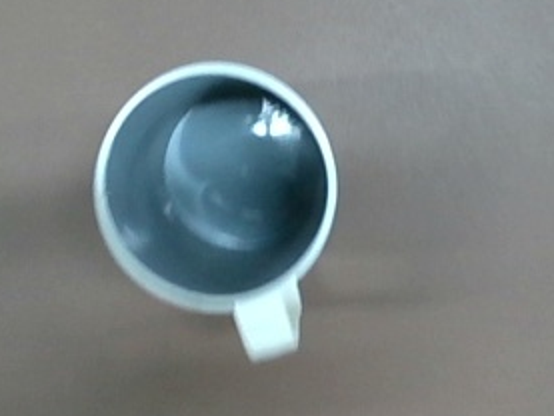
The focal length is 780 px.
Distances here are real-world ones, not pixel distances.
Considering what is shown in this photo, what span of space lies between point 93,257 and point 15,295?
0.04m

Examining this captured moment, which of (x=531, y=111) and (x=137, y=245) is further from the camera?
(x=531, y=111)

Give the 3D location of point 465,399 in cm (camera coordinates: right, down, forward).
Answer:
(9.0, 9.1, 36.3)

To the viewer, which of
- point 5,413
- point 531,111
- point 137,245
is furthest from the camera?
point 5,413

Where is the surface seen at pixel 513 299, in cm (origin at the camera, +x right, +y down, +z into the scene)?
(11.1, 4.3, 35.7)

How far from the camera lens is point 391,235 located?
35.8cm

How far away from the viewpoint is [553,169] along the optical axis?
1.147ft

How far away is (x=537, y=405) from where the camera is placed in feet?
1.18

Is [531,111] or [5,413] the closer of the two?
[531,111]

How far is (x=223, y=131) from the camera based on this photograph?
35.6 centimetres

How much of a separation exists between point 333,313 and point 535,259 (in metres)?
0.10

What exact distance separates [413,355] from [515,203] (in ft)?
0.28

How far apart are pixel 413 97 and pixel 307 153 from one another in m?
0.05

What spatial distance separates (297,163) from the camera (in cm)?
35.6

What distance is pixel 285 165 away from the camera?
0.36m

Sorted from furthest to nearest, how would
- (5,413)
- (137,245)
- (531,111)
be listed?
(5,413), (531,111), (137,245)

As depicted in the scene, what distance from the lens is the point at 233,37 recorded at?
1.164 ft

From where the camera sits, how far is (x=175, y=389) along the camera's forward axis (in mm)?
372

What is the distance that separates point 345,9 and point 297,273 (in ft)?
0.46

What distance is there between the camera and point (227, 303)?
0.885 ft

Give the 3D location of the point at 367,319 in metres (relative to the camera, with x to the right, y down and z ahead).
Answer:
(0.043, 0.053, 0.362)

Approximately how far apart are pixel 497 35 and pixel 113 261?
20.5 cm
